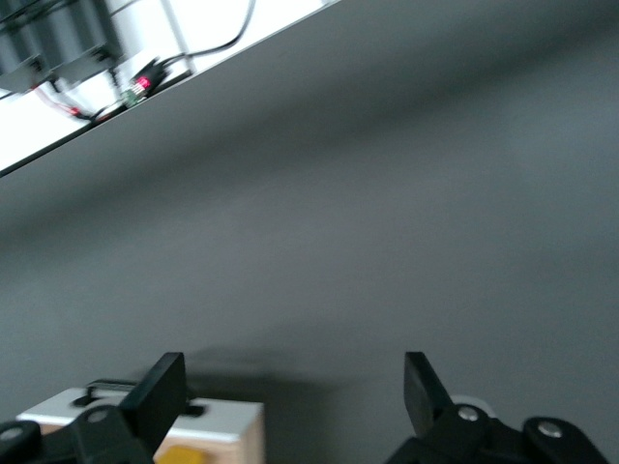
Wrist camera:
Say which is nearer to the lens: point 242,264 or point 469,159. point 469,159
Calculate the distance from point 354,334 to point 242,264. 8.2 inches
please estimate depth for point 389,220 21.6 inches
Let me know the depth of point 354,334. 22.8 inches
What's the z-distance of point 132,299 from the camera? 25.7 inches
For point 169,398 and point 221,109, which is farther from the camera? point 221,109
